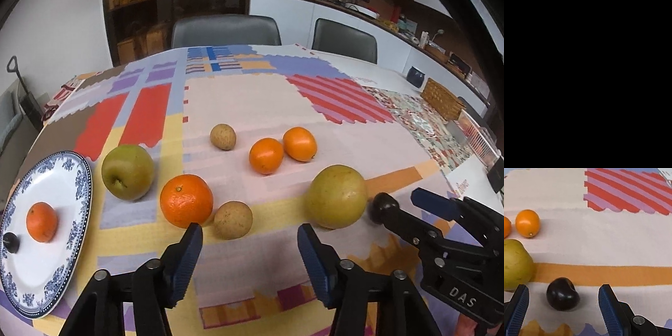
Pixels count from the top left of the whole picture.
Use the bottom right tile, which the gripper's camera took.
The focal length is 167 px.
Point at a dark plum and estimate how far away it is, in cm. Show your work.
Pixel: (563, 297)
Opposite edges: (553, 280), (569, 310)
Span in the image = √((569 - 553)² + (310 - 280)²) = 34 px
Physical span ≈ 2.9 cm
Distance from the camera = focal length × physical span / span in the image = 167 × 2.9 / 34 = 14.2 cm
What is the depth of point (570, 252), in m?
0.191
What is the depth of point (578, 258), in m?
0.184
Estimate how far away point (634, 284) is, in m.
0.156
